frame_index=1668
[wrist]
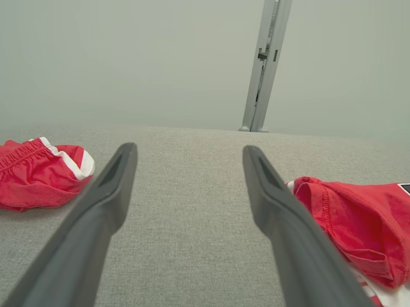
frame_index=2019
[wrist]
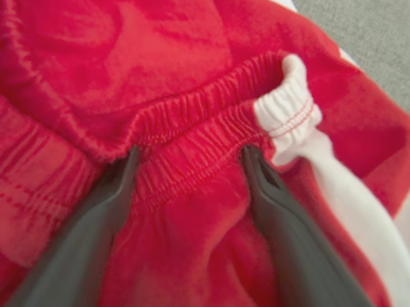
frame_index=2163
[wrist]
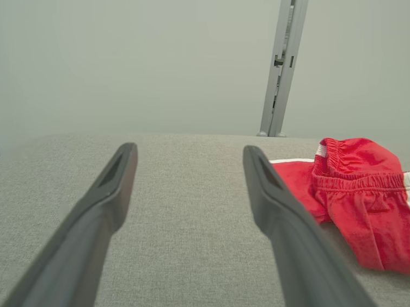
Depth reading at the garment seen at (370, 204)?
28.1 cm or so.
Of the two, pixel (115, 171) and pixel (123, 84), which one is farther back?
Looks like pixel (123, 84).
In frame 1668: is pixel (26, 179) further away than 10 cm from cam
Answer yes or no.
yes
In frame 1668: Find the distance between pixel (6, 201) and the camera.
Approximately 26.1 cm.
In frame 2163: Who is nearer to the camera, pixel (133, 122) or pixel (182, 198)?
Should be pixel (182, 198).
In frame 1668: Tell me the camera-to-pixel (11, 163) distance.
27.8 cm from the camera.
